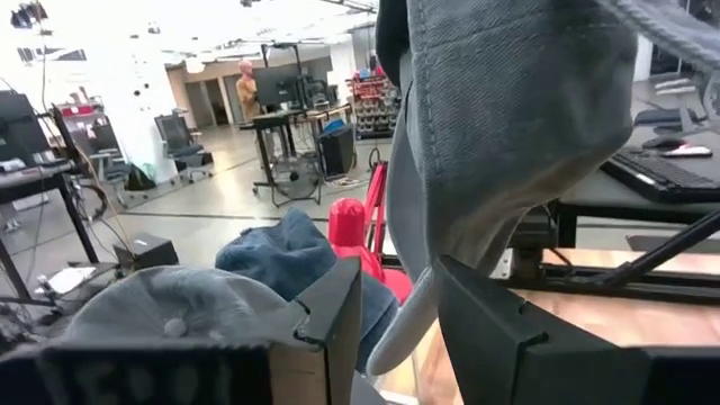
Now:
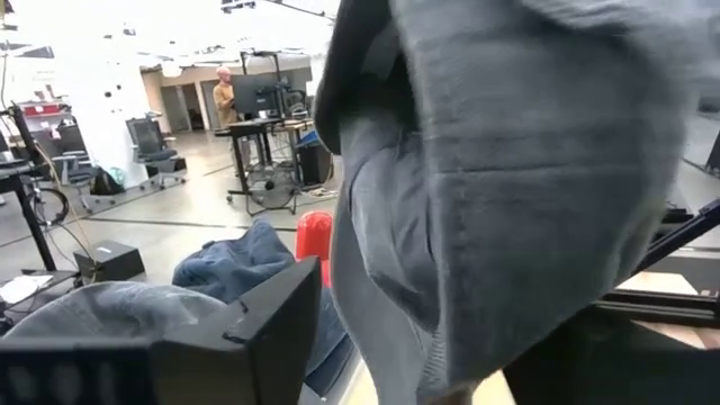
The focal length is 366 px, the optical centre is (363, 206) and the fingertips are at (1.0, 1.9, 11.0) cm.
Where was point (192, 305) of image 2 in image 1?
[238, 287]
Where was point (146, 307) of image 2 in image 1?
[196, 289]
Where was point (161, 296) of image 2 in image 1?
[209, 279]
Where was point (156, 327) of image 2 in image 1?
[206, 307]
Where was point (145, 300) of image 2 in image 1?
[195, 283]
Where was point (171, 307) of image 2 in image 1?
[219, 289]
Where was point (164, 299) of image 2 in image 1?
[212, 282]
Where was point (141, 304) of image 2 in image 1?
[191, 286]
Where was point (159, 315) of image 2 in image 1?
[208, 296]
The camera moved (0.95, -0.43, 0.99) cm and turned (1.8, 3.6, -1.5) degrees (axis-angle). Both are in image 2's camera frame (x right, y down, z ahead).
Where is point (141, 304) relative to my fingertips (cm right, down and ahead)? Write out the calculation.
In image 1: (191, 286)
Lens distortion: small, but the point shifts too little to triangulate reliably
Depth by eye: about 28.8 cm
Right of the camera: about -17.7 cm
Down from the camera: about 7.8 cm
Offset = (right, down, depth) - fingertips = (-17.7, 7.8, 28.8) - (1.0, 1.9, 11.0) = (-18.7, 5.9, 17.8) cm
Is that point where the fingertips would close? no
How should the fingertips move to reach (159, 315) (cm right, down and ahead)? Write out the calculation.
In image 1: (208, 296)
Lens distortion: small, but the point shifts too little to triangulate reliably
Depth by eye: about 28.5 cm
Right of the camera: about -16.1 cm
Down from the camera: about 8.6 cm
Offset = (right, down, depth) - fingertips = (-16.1, 8.6, 28.5) - (1.0, 1.9, 11.0) = (-17.1, 6.7, 17.5) cm
Is that point where the fingertips would close? no
